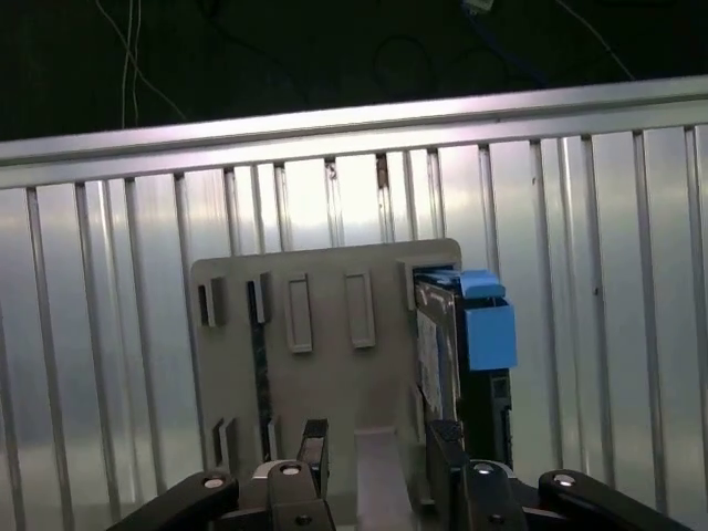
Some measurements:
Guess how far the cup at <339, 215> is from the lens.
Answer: This photo doesn't show any cup.
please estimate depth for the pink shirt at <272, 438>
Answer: No pink shirt in view, so I can't say.
Give a pixel on the disk, and its distance along the optical axis in mm.
Answer: <441, 358>, 219 millimeters
